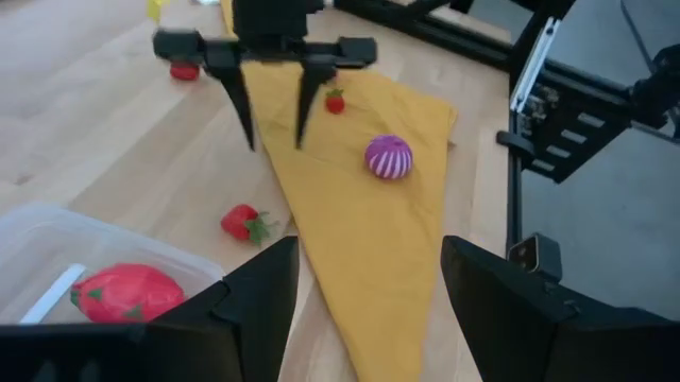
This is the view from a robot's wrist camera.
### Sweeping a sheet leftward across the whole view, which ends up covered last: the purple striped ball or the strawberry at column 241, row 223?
the strawberry

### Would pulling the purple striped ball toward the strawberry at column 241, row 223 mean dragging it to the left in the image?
yes

